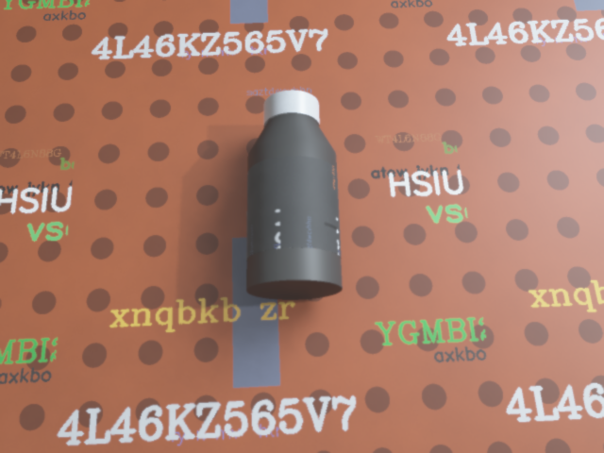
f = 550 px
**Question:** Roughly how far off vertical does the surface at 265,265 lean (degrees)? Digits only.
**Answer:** 56

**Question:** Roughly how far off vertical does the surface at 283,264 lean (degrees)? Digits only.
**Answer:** 78

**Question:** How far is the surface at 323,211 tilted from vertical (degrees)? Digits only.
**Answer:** 52

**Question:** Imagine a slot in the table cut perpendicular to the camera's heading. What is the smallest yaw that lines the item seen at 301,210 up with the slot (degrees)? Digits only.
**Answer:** 89

